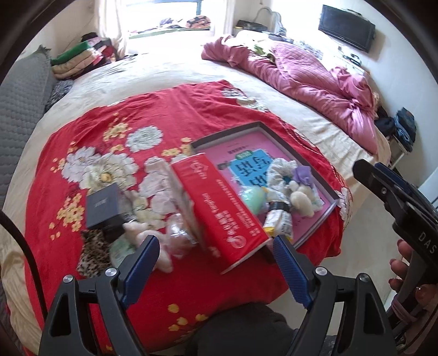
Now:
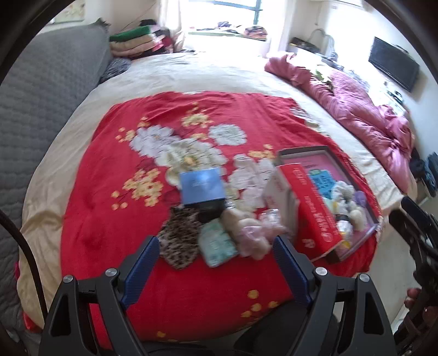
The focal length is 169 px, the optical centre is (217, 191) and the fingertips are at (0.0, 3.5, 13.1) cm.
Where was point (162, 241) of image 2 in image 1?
[82, 263]
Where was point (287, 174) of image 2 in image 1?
[180, 172]
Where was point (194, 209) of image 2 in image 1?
[97, 230]
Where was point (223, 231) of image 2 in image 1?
[129, 247]
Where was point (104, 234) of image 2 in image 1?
[48, 264]
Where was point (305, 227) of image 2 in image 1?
[206, 233]
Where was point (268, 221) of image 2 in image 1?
[170, 229]
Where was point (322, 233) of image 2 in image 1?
[228, 237]
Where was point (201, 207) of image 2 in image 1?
[104, 226]
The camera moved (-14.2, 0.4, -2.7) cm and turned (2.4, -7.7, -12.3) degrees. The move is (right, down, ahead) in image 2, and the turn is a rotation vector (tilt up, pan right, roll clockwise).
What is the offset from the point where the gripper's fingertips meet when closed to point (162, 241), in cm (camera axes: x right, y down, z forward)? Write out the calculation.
Match in image 1: (82, 263)
Lens distortion: too large to triangulate
Estimated depth ≈ 26.4 cm
Right of the camera ≈ -9.3 cm
Down from the camera ≈ 8.4 cm
From the fingertips = (right, down, depth) − fingertips = (-9.3, 8.4, 26.4) − (0.0, 3.5, 13.1) = (-9.3, 4.9, 13.3) cm
If I closed now, would that point be between the fingertips? no
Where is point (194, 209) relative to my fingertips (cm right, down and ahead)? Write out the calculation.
Match in image 1: (97, 230)
Lens distortion: too large to triangulate
Estimated depth ≈ 28.0 cm
Right of the camera = (x − centre x) × depth ÷ focal length = (194 − 217) × 28.0 ÷ 169 = -3.8 cm
Down from the camera = (y − centre y) × depth ÷ focal length = (209 − 191) × 28.0 ÷ 169 = 3.0 cm
From the fingertips = (right, down, depth) − fingertips = (-3.8, 3.0, 28.0) − (0.0, 3.5, 13.1) = (-3.8, -0.5, 14.9) cm
If I closed now, would that point be between the fingertips? no
